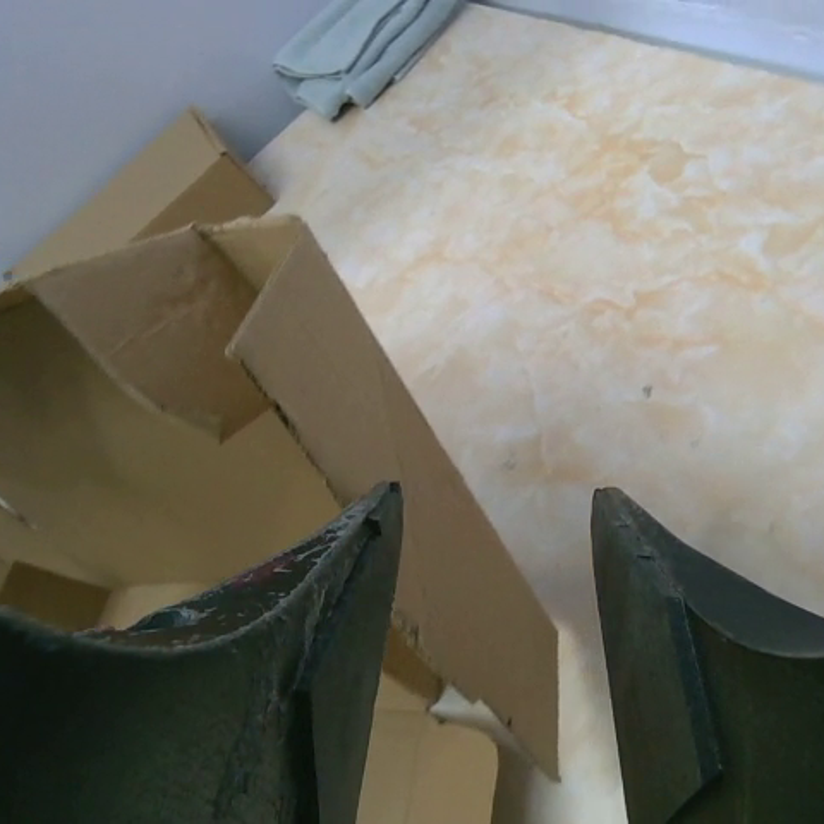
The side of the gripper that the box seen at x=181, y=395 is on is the left.
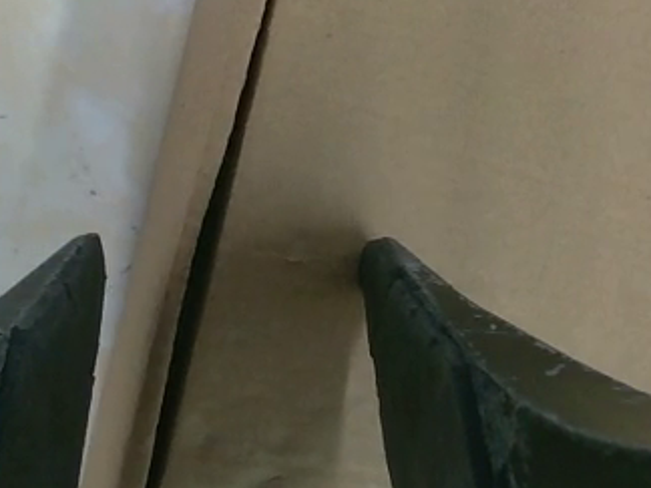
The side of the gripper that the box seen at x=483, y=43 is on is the right.
